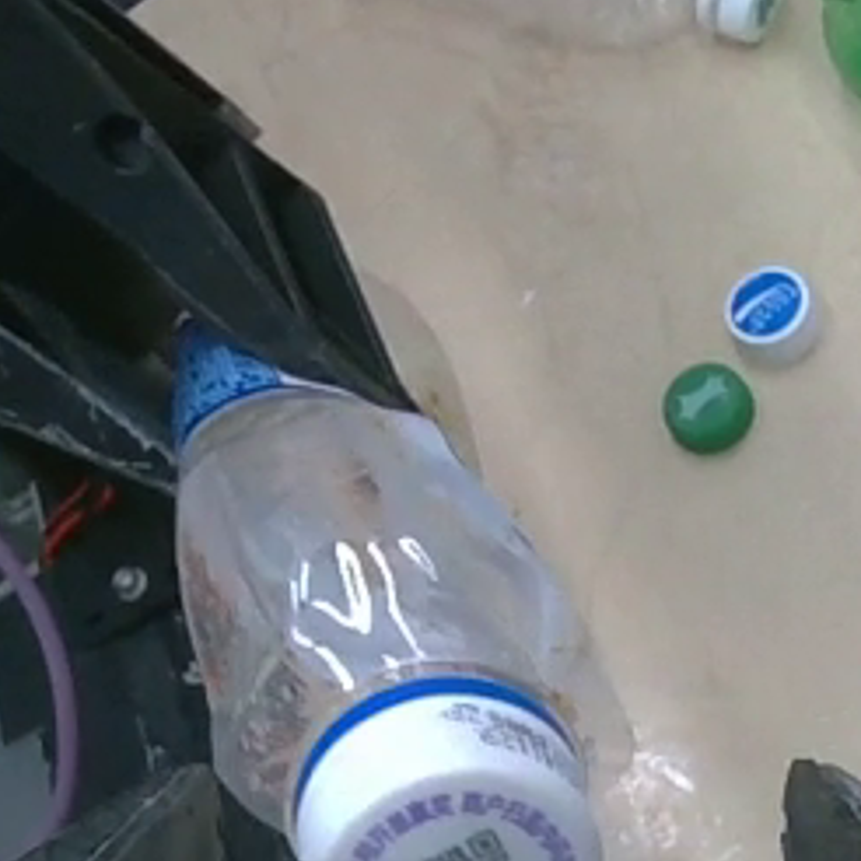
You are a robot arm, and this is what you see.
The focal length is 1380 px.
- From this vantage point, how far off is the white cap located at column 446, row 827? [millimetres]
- It's roughly 127 millimetres from the lens.
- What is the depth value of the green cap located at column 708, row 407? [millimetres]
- 461 millimetres, roughly.
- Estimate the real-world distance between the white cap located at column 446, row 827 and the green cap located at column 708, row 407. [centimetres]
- roughly 35.4 centimetres
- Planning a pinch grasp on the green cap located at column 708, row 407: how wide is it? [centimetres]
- roughly 2.9 centimetres
